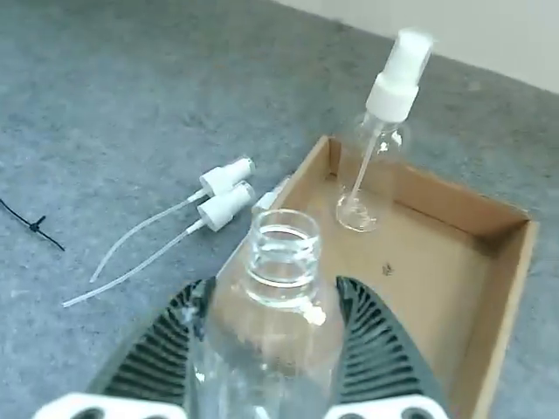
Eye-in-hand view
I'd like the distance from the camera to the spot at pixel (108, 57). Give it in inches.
16.2
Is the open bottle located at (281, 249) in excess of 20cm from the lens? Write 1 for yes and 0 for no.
0
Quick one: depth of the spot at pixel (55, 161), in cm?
33.7
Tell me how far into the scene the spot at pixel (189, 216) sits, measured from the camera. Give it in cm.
30.4
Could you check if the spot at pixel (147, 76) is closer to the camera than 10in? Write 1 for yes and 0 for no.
0
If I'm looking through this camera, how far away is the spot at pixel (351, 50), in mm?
411
